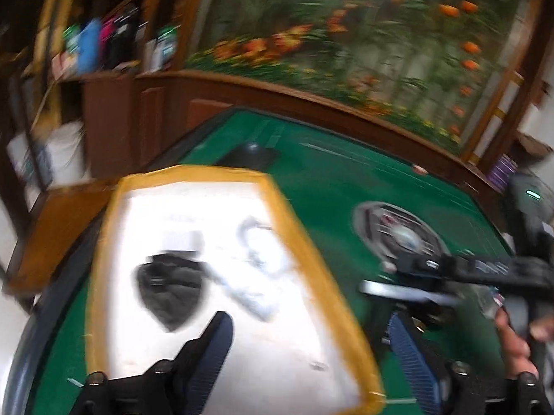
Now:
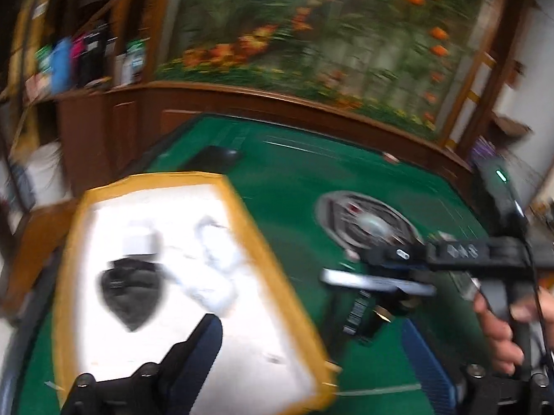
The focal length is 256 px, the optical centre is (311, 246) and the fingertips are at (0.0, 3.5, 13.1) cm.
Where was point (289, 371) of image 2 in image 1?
[333, 379]
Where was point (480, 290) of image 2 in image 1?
[502, 307]
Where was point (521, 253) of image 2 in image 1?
[546, 274]
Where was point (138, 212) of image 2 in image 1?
[177, 205]
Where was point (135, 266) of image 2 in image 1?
[176, 263]
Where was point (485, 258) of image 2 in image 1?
[512, 276]
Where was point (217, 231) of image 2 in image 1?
[263, 233]
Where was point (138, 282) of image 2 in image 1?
[179, 280]
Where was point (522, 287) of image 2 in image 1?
[543, 307]
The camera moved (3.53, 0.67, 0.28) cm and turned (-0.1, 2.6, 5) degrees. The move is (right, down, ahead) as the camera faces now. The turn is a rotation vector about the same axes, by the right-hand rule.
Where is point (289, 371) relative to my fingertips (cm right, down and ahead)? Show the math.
Same point in image 1: (333, 379)
Lens distortion: too large to triangulate
Depth by eye ≈ 18.8 cm
Right of the camera ≈ -1.7 cm
Down from the camera ≈ 10.1 cm
Offset = (right, down, depth) − fingertips = (-1.7, 10.1, 18.8) − (0.0, 3.5, 13.1) = (-1.7, 6.6, 5.7) cm
Between the fingers? no
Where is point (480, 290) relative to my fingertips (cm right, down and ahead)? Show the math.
Same point in image 1: (502, 307)
Lens distortion: too large to triangulate
Depth by eye ≈ 17.3 cm
Right of the camera ≈ 13.7 cm
Down from the camera ≈ 3.6 cm
Offset = (right, down, depth) − fingertips = (13.7, 3.6, 17.3) − (0.0, 3.5, 13.1) = (13.7, 0.1, 4.2) cm
Between the fingers? no
